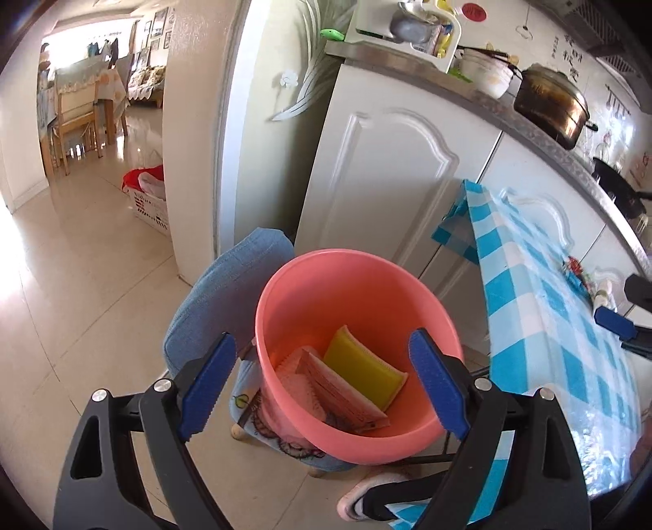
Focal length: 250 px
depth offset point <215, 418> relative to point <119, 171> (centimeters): -54.3
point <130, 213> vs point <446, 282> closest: point <446, 282>
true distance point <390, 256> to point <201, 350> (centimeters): 58.0
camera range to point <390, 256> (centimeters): 69.9
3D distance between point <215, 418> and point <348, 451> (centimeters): 57.9
